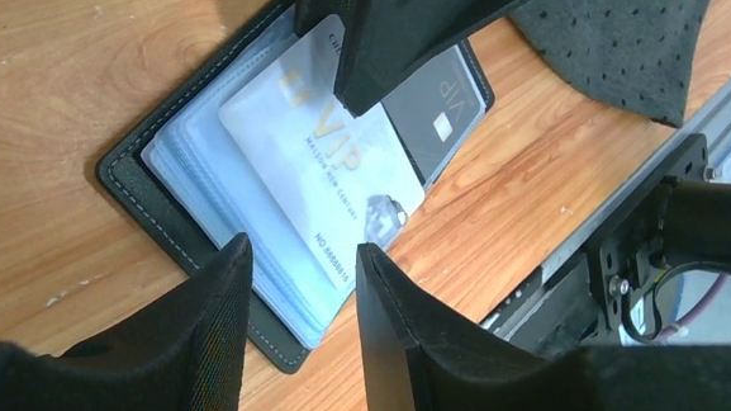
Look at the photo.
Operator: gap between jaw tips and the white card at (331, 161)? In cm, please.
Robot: 5.3 centimetres
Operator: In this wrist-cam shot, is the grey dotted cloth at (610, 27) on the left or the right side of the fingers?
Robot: Right
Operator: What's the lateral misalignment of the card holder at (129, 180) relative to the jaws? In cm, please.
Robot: Left: 5.1 centimetres
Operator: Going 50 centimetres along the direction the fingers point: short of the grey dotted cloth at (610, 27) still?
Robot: No
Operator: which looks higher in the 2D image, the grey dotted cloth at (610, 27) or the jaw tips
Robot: The grey dotted cloth at (610, 27)
